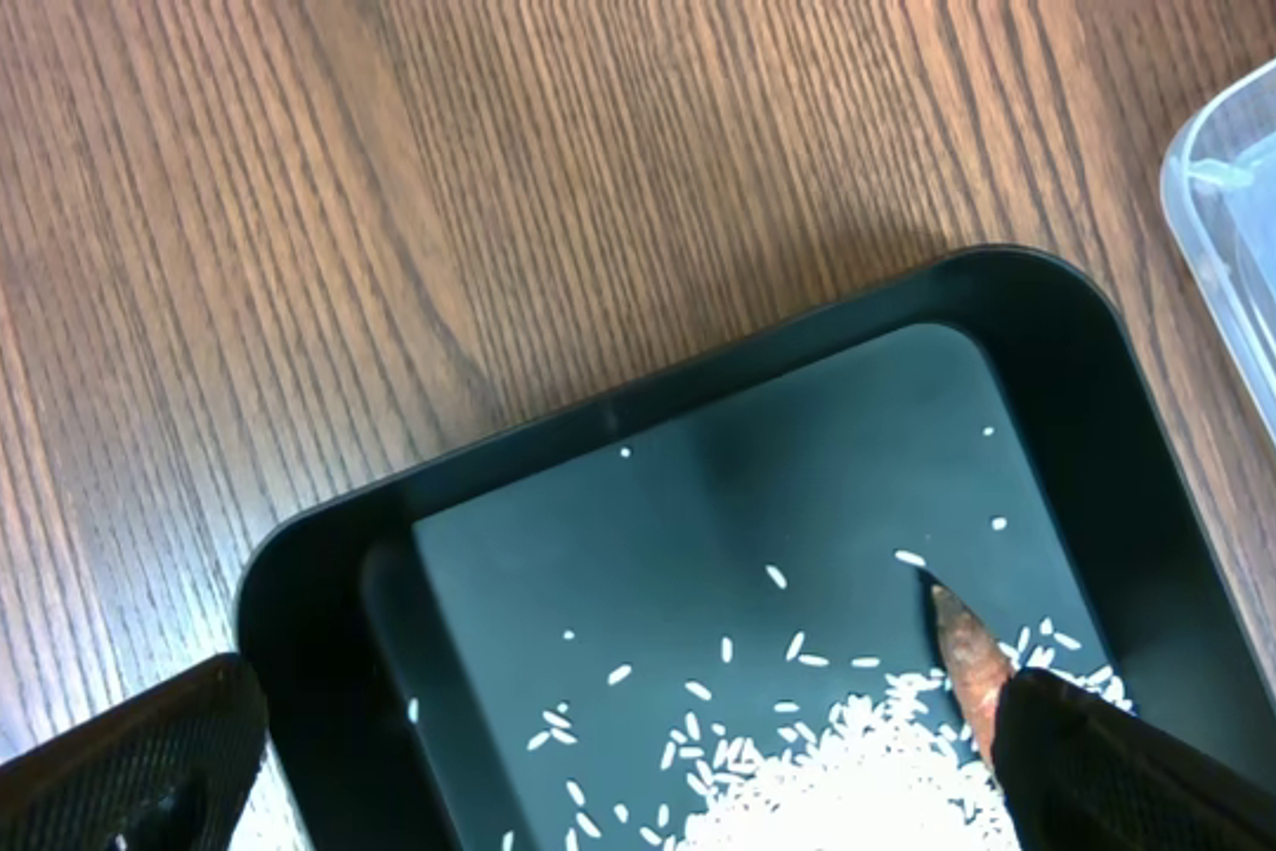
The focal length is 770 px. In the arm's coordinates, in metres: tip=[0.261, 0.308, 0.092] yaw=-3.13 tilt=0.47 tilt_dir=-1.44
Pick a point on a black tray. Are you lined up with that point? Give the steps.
Black tray: pixel (655, 507)
Where the gripper would land: (653, 569)
Gap right in the picture ≈ 0.001 m
Gap up in the picture ≈ 0.015 m
Picture right, in the arm's axes = (cos(yaw), sin(yaw)) = (cos(-3.13), sin(-3.13)) = (-1.000, -0.012)
Picture up, in the arm's axes = (-sin(yaw), cos(yaw)) = (0.012, -1.000)
Move = gap right × picture right + gap up × picture up = 0.001 × (-1.000, -0.012) + 0.015 × (0.012, -1.000) = (-0.001, -0.015) m
Target = tip + move = (0.261, 0.308) + (-0.001, -0.015) = (0.260, 0.293) m
Distance to move = √((-0.001)² + (-0.015)²) = 0.015 m
Lined up (within 0.02 m)? 0.015 < 0.02, so yes
